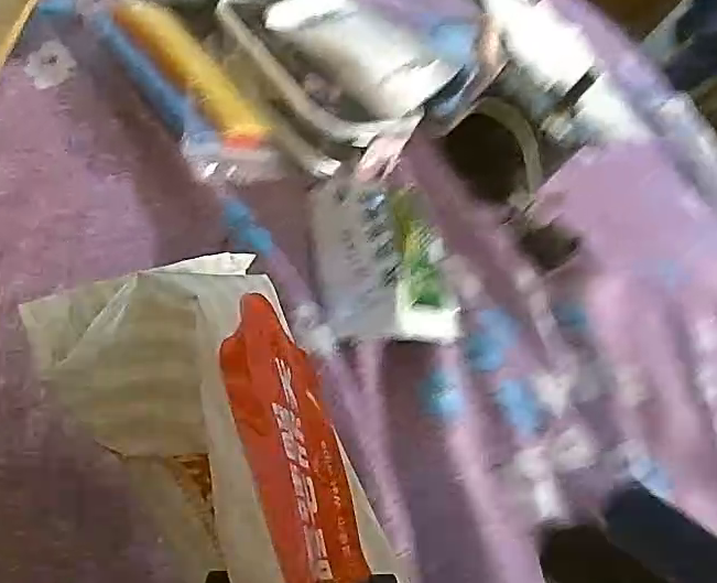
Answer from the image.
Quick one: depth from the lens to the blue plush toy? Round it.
The camera can't see the blue plush toy from here.
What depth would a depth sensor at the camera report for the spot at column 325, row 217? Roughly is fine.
Its depth is about 260 mm.
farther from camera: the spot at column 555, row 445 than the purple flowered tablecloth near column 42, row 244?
Yes
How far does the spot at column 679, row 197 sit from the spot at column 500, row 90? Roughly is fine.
Straight line: 311 mm.
